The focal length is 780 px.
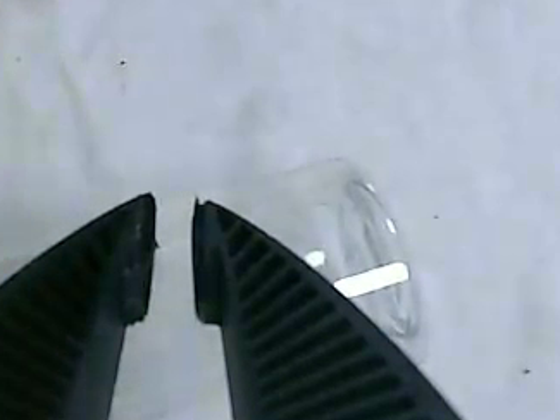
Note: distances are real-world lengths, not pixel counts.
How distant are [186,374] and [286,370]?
84mm

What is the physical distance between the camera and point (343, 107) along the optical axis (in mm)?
203

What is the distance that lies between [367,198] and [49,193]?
3.08 inches

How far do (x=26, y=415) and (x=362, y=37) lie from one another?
0.487 ft

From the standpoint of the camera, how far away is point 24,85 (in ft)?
0.629

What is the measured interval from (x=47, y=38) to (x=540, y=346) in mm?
141

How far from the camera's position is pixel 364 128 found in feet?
0.664

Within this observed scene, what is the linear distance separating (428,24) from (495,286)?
0.071m

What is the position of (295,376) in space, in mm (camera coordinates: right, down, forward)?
(2, 20, 101)

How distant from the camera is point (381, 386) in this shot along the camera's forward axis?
0.324 feet

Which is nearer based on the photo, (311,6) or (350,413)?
(350,413)

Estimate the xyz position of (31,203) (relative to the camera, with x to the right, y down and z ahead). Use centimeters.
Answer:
(-6.0, -0.1, 18.4)

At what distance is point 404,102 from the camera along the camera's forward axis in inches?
8.12

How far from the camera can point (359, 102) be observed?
0.204 metres

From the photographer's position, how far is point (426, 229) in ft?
0.650

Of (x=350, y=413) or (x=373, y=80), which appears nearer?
(x=350, y=413)

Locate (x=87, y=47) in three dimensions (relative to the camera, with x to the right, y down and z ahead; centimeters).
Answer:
(-5.0, -4.2, 19.7)

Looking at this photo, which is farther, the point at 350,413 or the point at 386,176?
the point at 386,176

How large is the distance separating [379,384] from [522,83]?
0.138 metres

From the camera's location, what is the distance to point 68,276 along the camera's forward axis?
11.6cm

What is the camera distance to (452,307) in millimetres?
194
